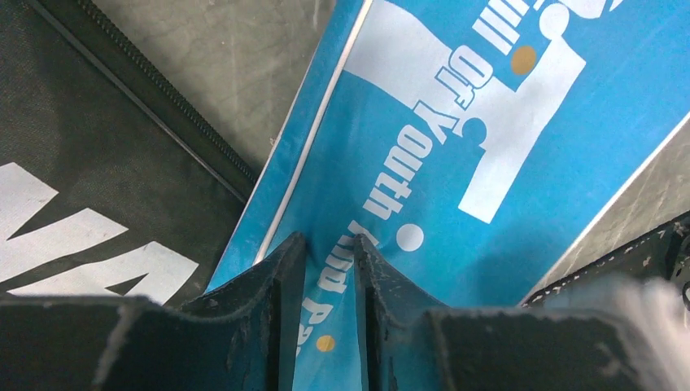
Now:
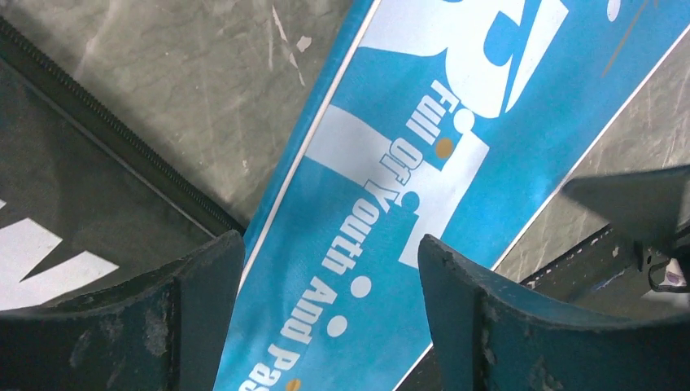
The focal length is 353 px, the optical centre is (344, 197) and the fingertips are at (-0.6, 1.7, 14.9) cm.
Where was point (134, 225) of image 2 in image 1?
[147, 178]
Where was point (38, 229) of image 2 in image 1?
[27, 177]
